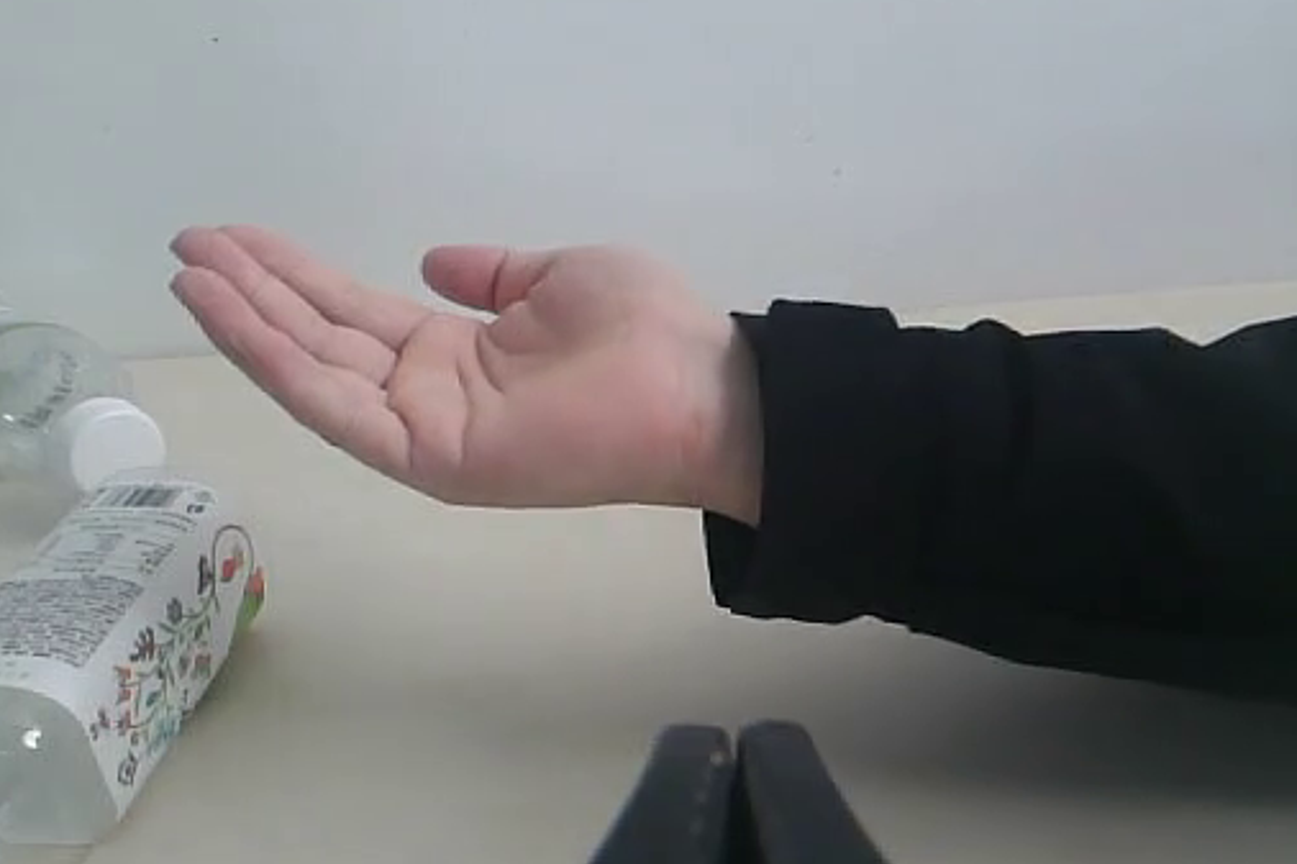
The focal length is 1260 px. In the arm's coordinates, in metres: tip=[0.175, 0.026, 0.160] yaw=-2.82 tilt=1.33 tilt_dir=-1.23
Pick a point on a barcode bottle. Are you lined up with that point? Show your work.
Barcode bottle: pixel (93, 647)
Spot straight below the gripper: below the picture
Gap right in the picture: about -0.191 m
Gap up in the picture: about 0.196 m
Picture right, in the arm's axes = (cos(yaw), sin(yaw)) = (cos(-2.82), sin(-2.82)) = (-0.949, -0.316)
Picture up, in the arm's axes = (-sin(yaw), cos(yaw)) = (0.316, -0.949)
Move = gap right * picture right + gap up * picture up = -0.191 * (-0.949, -0.316) + 0.196 * (0.316, -0.949) = (0.243, -0.126) m
Goal = tip + move = (0.175, 0.026) + (0.243, -0.126) = (0.418, -0.100) m
Distance to move = sqrt(0.243^2 + (-0.126)^2) = 0.274 m
Lined up (within 0.02 m)? 0.274 >= 0.02, so no
